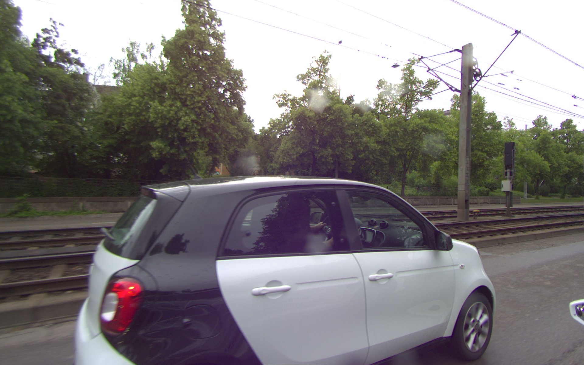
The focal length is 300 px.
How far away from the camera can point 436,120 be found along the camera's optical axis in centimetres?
2718

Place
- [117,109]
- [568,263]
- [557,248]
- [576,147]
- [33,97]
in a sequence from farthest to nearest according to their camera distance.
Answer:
[576,147] → [117,109] → [33,97] → [557,248] → [568,263]

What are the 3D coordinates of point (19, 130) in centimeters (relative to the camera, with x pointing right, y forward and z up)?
(-1553, 1695, 292)

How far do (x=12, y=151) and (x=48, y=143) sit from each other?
181 centimetres

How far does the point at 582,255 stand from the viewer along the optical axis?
6.39 meters

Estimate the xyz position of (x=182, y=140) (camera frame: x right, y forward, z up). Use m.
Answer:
(-6.77, 18.12, 2.55)

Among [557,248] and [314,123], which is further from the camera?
[314,123]

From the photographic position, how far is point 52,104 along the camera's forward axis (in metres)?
17.2

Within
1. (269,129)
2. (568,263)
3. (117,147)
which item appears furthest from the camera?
(269,129)

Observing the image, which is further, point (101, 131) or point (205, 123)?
point (101, 131)

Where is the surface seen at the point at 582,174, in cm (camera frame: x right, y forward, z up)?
(4402, 4575, 146)

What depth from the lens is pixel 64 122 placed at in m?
17.2

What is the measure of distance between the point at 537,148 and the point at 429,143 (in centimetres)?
2577

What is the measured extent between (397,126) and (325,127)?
28.4 ft

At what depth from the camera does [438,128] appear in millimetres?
26404

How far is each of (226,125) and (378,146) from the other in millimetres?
14044

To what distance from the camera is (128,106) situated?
1776 centimetres

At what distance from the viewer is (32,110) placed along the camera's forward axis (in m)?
16.3

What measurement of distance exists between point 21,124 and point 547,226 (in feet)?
78.7

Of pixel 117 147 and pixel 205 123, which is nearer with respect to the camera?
pixel 205 123

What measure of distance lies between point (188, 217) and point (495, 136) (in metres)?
37.7

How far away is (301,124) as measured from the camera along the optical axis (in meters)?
22.8

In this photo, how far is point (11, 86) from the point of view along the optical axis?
1364cm
